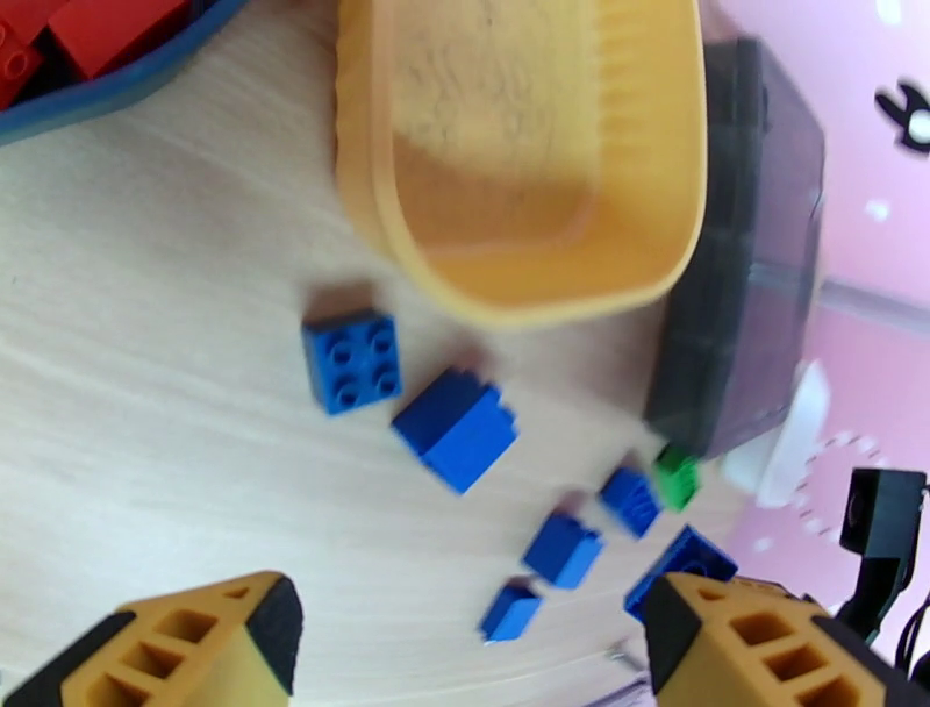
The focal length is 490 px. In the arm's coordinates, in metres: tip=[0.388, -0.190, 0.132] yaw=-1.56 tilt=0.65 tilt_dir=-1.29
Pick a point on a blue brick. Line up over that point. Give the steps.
Blue brick: pixel (353, 364)
Going straight down, the gripper lands at: (289, 408)
Error right in the image ≈ 0.021 m
Error up in the image ≈ 0.020 m
Image right, in the arm's axes = (cos(yaw), sin(yaw)) = (cos(-1.56), sin(-1.56)) = (0.011, -1.000)
Image up, in the arm's axes = (-sin(yaw), cos(yaw)) = (1.000, 0.011)
Move = error right · image right + error up · image up = 0.021 · (0.011, -1.000) + 0.020 · (1.000, 0.011) = (0.020, -0.021) m
New position = tip + move = (0.388, -0.190) + (0.020, -0.021) = (0.408, -0.211) m
Length of the move = √(0.020² + (-0.021)²) = 0.029 m
Lined up before the move (within 0.02 m)? 0.029 ≥ 0.02, so no
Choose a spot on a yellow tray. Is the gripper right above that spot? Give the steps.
Yellow tray: pixel (521, 161)
Going straight down, the gripper lands at: (289, 408)
Error right in the image ≈ 0.111 m
Error up in the image ≈ 0.098 m
Image right, in the arm's axes = (cos(yaw), sin(yaw)) = (cos(-1.56), sin(-1.56)) = (0.011, -1.000)
Image up, in the arm's axes = (-sin(yaw), cos(yaw)) = (1.000, 0.011)
Move = error right · image right + error up · image up = 0.111 · (0.011, -1.000) + 0.098 · (1.000, 0.011) = (0.099, -0.110) m
New position = tip + move = (0.388, -0.190) + (0.099, -0.110) = (0.487, -0.300) m
Length of the move = √(0.099² + (-0.110)²) = 0.148 m
Lined up (within 0.02 m)? 0.148 ≥ 0.02, so no
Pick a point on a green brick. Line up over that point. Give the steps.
Green brick: pixel (675, 470)
Going straight down, the gripper lands at: (289, 408)
Error right in the image ≈ 0.273 m
Error up in the image ≈ -0.113 m
Image right, in the arm's axes = (cos(yaw), sin(yaw)) = (cos(-1.56), sin(-1.56)) = (0.011, -1.000)
Image up, in the arm's axes = (-sin(yaw), cos(yaw)) = (1.000, 0.011)
Move = error right · image right + error up · image up = 0.273 · (0.011, -1.000) + (-0.113) · (1.000, 0.011) = (-0.110, -0.274) m
New position = tip + move = (0.388, -0.190) + (-0.110, -0.274) = (0.278, -0.464) m
Length of the move = √((-0.110)² + (-0.274)²) = 0.295 m
Lined up before the move (within 0.02 m)? 0.295 ≥ 0.02, so no
